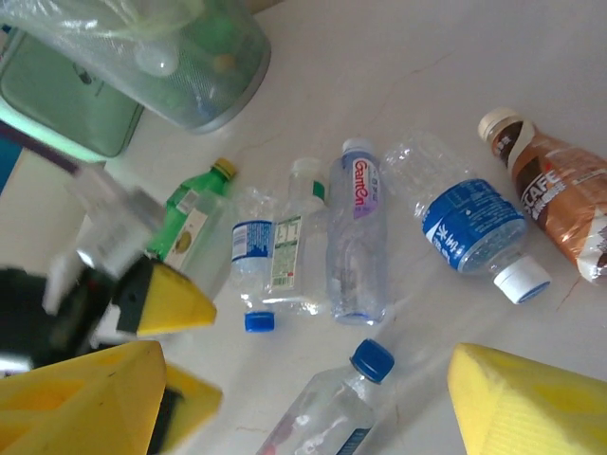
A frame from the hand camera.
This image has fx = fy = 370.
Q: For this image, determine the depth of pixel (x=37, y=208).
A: That's 72.8cm.
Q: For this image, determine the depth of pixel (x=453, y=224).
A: That's 27.2cm.
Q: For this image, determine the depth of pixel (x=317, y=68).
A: That's 51.7cm.
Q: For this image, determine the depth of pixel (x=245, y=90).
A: That's 56.4cm.
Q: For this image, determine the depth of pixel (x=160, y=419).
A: That's 18.1cm.
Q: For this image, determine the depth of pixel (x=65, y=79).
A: That's 65.3cm.
